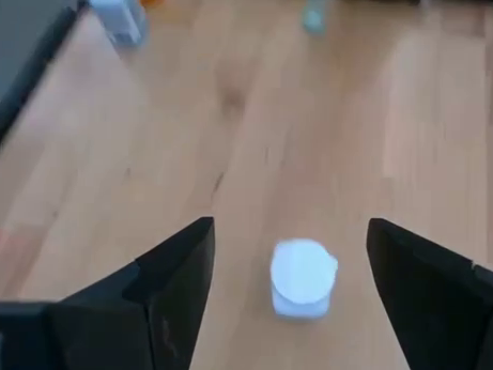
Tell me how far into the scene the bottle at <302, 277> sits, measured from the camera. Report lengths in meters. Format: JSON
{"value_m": 0.205}

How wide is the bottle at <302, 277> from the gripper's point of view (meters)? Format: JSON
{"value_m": 0.039}

